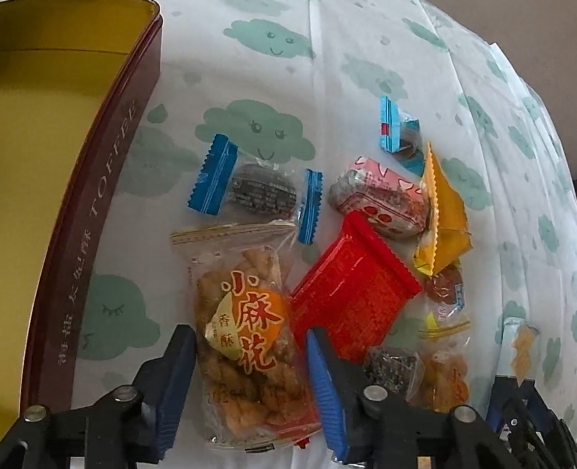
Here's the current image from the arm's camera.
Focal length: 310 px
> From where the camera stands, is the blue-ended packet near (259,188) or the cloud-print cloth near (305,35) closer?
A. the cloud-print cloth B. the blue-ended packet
B. the blue-ended packet
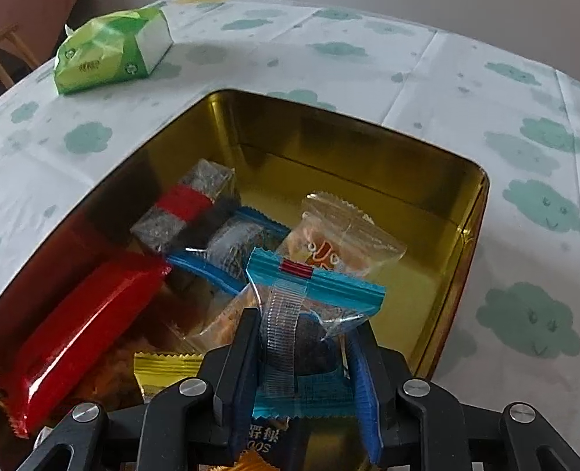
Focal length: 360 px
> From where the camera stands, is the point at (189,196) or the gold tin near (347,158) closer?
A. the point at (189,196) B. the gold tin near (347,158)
A. the point at (189,196)
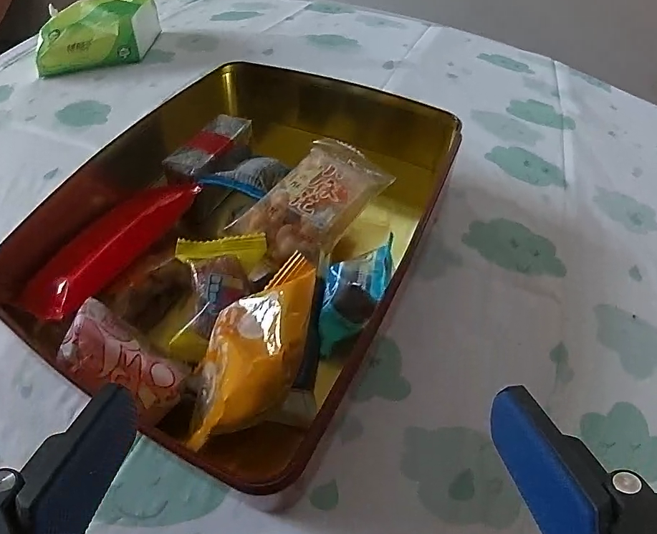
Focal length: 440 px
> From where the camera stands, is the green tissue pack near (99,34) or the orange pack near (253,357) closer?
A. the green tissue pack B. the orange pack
B. the orange pack
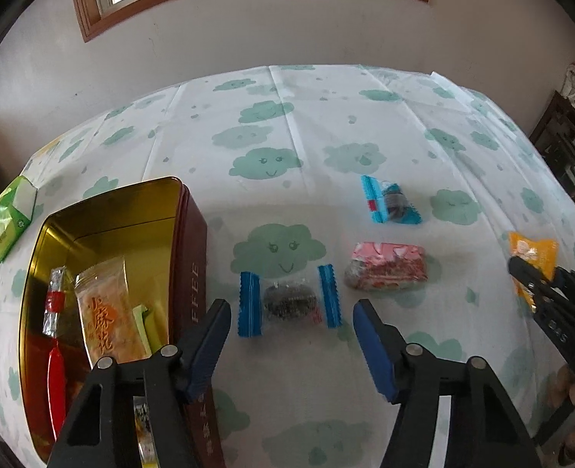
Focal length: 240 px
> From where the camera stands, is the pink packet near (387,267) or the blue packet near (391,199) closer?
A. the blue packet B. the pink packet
B. the pink packet
